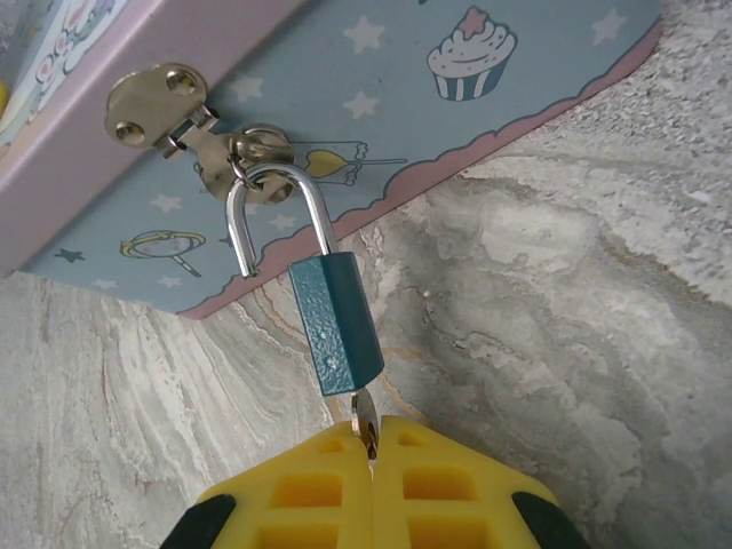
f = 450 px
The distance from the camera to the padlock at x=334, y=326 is 0.080 m.
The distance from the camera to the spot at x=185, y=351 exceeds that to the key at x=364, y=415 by 0.079 m.
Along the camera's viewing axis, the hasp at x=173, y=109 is 0.076 m out.
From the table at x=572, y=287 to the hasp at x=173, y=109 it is 0.082 m.
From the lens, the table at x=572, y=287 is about 0.090 m away.
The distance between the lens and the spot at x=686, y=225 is 0.081 m.
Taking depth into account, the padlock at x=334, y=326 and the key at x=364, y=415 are 0.019 m apart.
